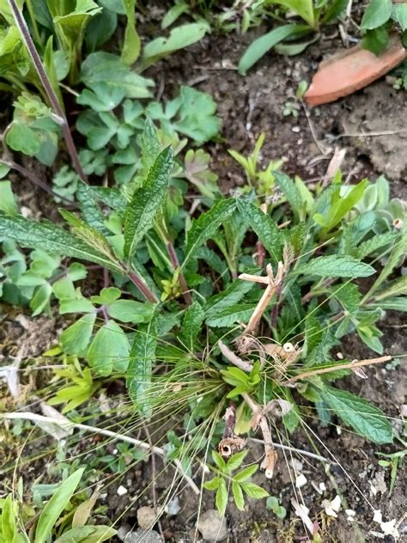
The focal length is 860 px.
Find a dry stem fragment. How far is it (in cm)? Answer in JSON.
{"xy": [338, 367], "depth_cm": 52.2}
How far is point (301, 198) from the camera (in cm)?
61.1
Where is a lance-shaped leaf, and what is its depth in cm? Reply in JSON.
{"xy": [147, 202], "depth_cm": 52.0}
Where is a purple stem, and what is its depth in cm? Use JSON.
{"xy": [142, 287], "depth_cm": 57.1}
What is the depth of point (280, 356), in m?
0.550
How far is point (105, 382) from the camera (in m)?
0.604
